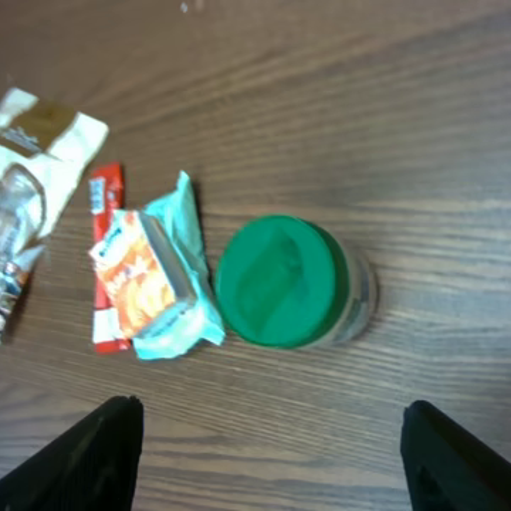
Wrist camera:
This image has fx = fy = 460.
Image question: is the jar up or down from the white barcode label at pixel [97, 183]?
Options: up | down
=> down
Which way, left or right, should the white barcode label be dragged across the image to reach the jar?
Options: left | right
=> right
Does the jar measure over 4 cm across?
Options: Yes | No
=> Yes
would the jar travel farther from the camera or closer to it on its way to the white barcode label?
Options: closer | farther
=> farther
